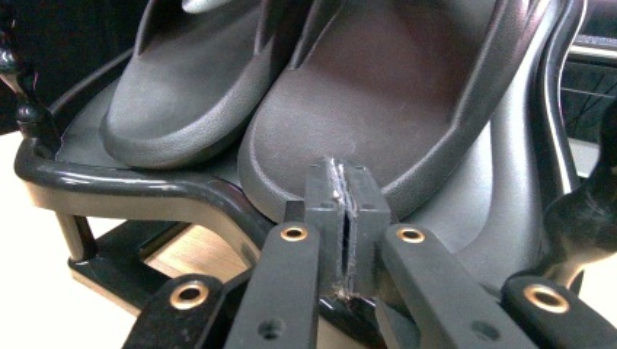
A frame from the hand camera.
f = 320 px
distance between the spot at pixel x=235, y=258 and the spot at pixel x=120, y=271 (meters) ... 0.082
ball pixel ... not in the image
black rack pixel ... x=146, y=191
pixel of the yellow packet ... no yellow packet in view
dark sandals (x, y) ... x=379, y=109
